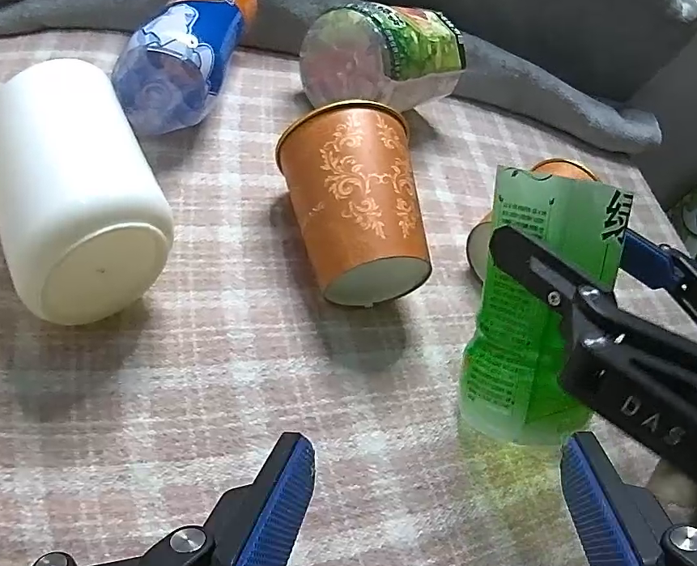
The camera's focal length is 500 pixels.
Query: does the green-labelled cup at pixel x=384, y=50 sit closer to the lens than the orange paper cup at pixel x=359, y=204 does
Result: Nope
Query: I'd like the distance from the camera to the white cup at pixel x=72, y=188. (Unit: mm)
Result: 149 millimeters
Query: Of the blue bottle-cup at pixel x=189, y=50 and the surface at x=198, y=533, which one is farther from the camera?
Result: The blue bottle-cup at pixel x=189, y=50
Query: Straight-line distance, the blue bottle-cup at pixel x=189, y=50 to the orange paper cup at pixel x=359, y=204, in mm?
Result: 123 millimeters
Query: Assess if the surface at x=279, y=546 is at a larger distance from the camera than the surface at x=549, y=123.
Result: Nope
